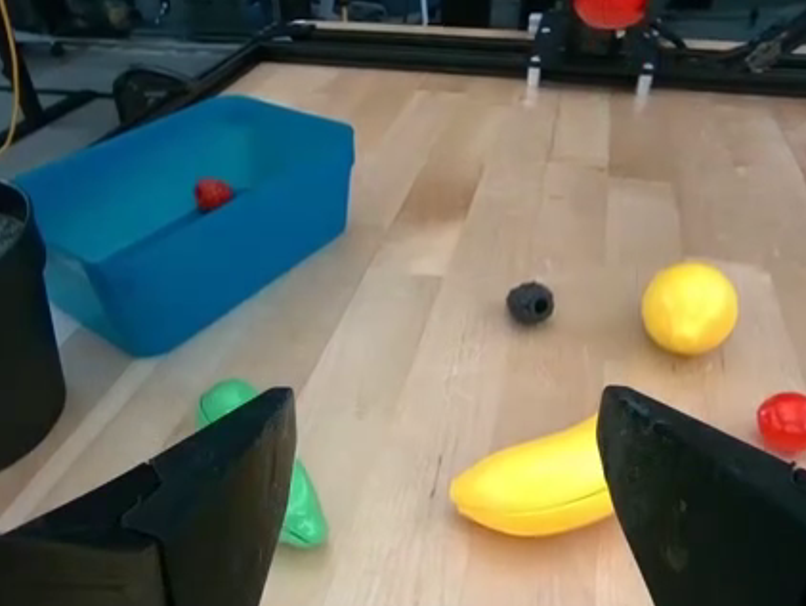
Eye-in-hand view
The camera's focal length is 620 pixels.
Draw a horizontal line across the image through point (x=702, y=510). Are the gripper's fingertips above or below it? above
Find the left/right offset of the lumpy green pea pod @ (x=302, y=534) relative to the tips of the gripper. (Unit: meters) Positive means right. -0.041
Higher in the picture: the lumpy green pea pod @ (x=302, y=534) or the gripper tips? the gripper tips
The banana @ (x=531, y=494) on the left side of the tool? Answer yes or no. no
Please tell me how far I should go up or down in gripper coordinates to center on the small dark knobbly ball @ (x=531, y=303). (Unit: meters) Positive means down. 0.050
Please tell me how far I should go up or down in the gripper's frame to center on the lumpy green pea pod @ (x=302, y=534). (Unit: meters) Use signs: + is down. 0.097
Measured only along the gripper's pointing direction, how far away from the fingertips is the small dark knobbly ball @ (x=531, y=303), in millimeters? 209
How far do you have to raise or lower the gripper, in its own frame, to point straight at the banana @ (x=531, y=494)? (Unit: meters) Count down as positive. 0.083
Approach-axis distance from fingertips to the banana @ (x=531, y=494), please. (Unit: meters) 0.091
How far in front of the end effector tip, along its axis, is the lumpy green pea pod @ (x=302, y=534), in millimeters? 86
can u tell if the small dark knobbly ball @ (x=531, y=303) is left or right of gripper right
